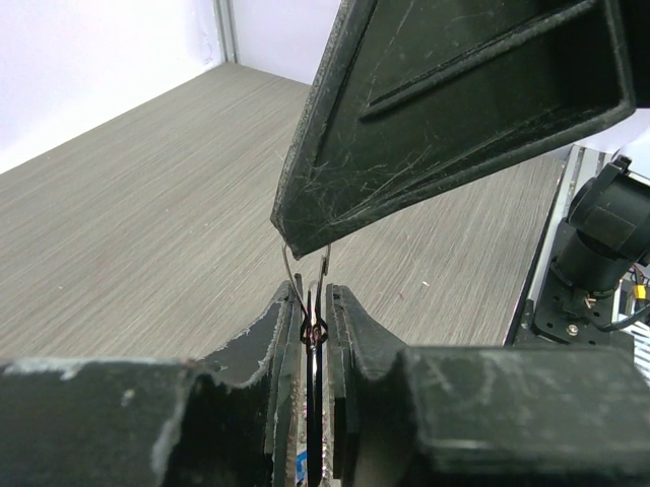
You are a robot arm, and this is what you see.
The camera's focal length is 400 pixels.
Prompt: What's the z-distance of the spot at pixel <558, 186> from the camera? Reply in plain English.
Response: 58.8 centimetres or so.

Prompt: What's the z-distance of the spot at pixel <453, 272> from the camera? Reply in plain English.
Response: 46.3 centimetres or so.

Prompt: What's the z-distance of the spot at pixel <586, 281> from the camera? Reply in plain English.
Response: 42.0 centimetres or so.

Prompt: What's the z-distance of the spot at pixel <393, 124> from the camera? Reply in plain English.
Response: 8.5 centimetres or so.

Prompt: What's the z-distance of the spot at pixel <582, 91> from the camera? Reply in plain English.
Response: 8.2 centimetres or so.

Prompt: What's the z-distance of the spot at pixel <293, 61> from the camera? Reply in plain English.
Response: 82.7 centimetres or so.

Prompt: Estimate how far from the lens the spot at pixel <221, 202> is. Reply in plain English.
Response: Around 54.1 centimetres.

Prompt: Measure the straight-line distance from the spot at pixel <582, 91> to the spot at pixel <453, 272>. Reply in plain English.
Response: I'd say 39.7 centimetres.

